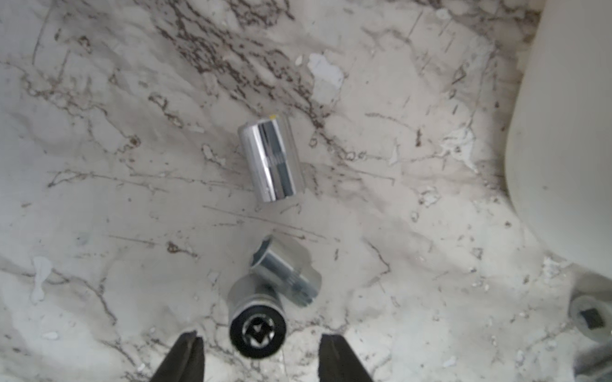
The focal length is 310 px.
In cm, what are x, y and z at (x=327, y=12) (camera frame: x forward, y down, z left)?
(11.1, -6.1, -0.7)

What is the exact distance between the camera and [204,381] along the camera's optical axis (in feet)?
0.401

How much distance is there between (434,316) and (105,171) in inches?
5.54

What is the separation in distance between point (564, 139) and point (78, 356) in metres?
0.179

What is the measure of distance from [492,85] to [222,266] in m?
0.124

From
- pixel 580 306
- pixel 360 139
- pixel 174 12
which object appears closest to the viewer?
pixel 174 12

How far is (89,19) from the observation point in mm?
92

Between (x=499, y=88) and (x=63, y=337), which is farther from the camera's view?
(x=499, y=88)

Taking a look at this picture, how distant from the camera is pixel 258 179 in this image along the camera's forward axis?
0.101 m

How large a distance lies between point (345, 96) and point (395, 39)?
27mm

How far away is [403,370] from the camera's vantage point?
0.469ft

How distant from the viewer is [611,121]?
0.305 feet

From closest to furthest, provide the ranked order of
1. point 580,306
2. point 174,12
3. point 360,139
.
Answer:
point 174,12 < point 360,139 < point 580,306

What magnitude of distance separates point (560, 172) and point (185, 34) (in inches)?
5.00

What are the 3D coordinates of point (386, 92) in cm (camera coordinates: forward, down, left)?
(12.2, -3.5, -2.9)

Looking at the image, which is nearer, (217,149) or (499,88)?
(217,149)

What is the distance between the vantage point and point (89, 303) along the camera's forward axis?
0.106 metres

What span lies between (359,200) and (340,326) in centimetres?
4.9

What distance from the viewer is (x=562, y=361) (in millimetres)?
162

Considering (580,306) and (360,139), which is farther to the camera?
(580,306)

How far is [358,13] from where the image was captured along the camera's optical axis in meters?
0.114

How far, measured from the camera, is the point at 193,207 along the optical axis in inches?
4.34

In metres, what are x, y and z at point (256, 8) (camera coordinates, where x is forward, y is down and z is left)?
(0.105, -0.060, 0.018)
